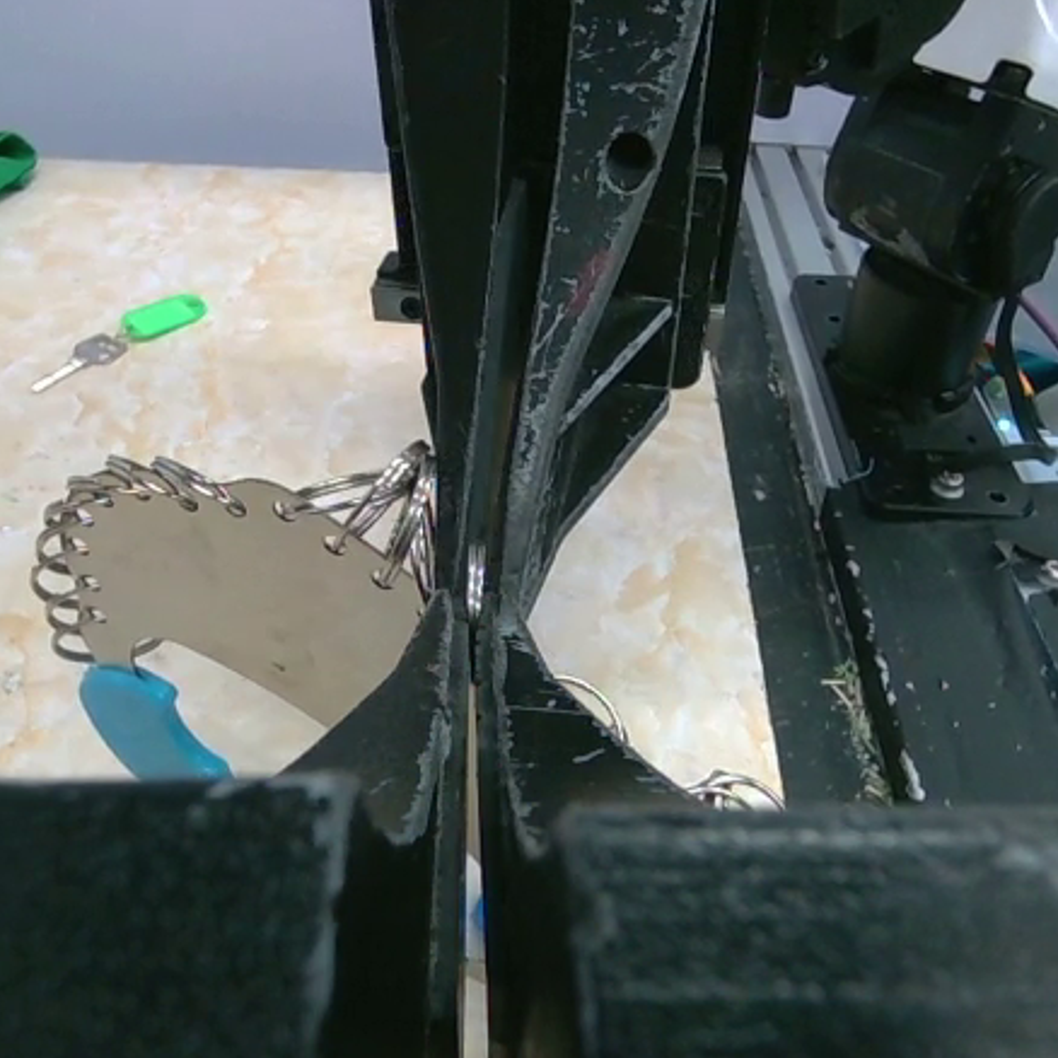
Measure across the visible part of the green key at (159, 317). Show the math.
Actual size ≈ 4.5 cm
Edge pixels: (124, 330), (202, 302)
Apparent size = √((202 - 124)² + (330 - 302)²) = 83 px
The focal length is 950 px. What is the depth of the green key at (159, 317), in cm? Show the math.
Depth = focal length · actual size / apparent size = 950 · 4.5 / 83 = 51.5 cm
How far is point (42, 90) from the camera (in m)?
0.712
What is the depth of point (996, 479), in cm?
40.3
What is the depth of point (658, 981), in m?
0.030
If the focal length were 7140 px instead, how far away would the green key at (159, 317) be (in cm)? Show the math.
Depth = focal length · actual size / apparent size = 7140 · 4.5 / 83 = 387.1 cm
